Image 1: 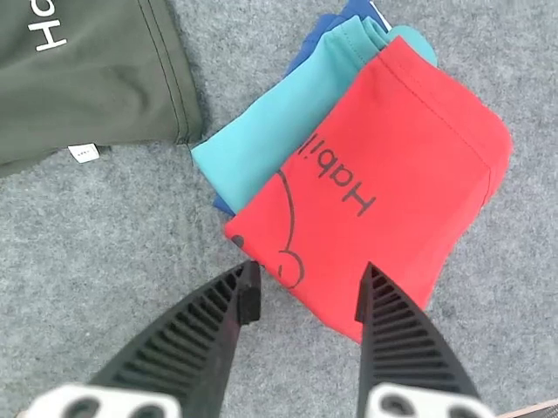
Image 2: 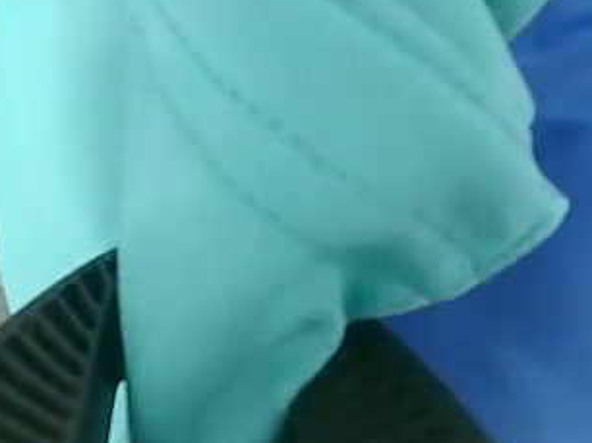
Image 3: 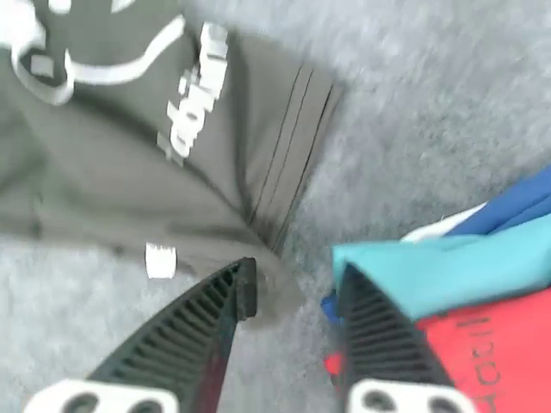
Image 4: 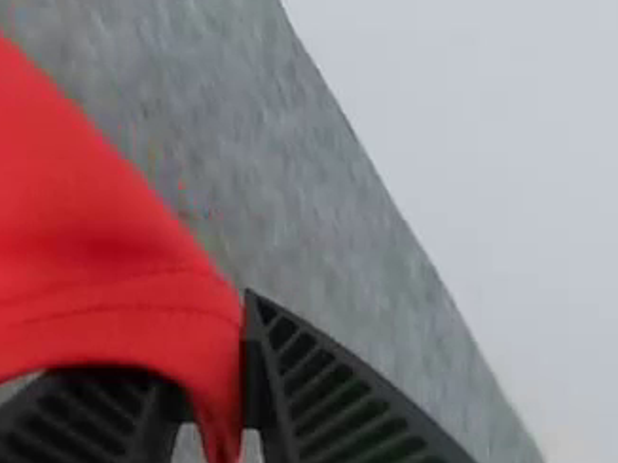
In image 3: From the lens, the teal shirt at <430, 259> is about 19.7 cm away.
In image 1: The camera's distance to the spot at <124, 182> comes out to 27.3 cm.
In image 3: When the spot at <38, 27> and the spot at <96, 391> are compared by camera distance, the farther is the spot at <38, 27>.
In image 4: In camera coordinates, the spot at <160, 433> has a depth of 11.1 cm.
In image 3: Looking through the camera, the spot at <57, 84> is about 19.5 cm away.
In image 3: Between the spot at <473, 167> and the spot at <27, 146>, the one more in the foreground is the spot at <27, 146>.
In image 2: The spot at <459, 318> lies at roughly 21.5 cm from the camera.
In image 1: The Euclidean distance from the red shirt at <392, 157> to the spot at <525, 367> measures 25.1 cm.
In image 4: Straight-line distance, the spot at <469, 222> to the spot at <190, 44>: 18.5 cm.
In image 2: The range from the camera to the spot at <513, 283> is 21.5 cm.
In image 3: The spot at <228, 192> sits 21.2 cm from the camera.
